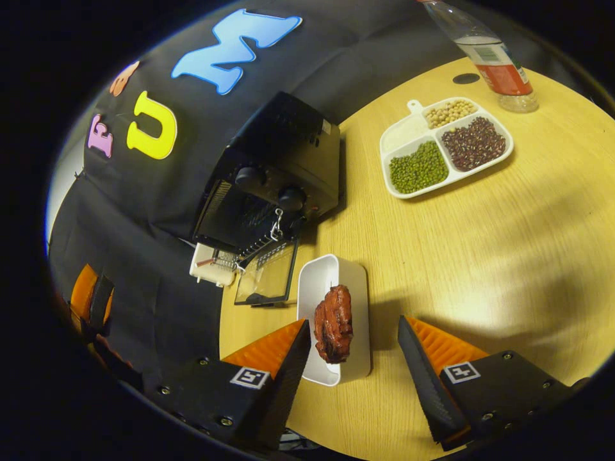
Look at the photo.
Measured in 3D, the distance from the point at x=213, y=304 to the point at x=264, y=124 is 115.8 cm.
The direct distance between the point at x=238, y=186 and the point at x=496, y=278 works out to 28.5 cm.
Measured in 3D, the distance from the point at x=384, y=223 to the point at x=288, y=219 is 15.1 cm.
